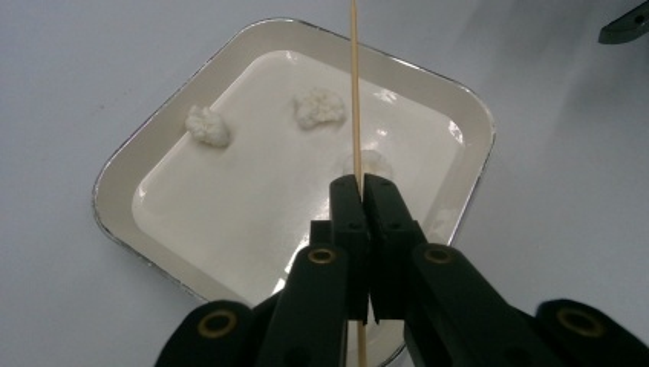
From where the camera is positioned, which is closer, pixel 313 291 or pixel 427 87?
pixel 313 291

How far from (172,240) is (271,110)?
8.5 cm

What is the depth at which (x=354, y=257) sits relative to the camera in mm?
77

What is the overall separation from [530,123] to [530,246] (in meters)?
0.07

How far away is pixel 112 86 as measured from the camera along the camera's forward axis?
19.7 cm

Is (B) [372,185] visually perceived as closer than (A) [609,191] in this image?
Yes

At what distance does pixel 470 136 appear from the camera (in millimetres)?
172

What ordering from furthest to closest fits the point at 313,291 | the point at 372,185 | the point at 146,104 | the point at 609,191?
the point at 146,104 > the point at 609,191 > the point at 372,185 > the point at 313,291

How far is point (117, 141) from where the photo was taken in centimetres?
17.9

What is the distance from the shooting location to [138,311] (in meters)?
0.14

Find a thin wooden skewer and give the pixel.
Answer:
[354, 92]

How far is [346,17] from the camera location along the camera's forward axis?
224 millimetres

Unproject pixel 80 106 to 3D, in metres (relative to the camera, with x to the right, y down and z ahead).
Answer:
(-0.141, -0.045, 0.190)

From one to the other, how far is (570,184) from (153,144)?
210 millimetres

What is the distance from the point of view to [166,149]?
17.1 cm

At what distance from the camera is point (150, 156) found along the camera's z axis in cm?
16.5

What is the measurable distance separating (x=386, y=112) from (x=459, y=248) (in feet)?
0.27

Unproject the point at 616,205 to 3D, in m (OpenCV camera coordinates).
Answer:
(0.142, 0.011, 0.161)
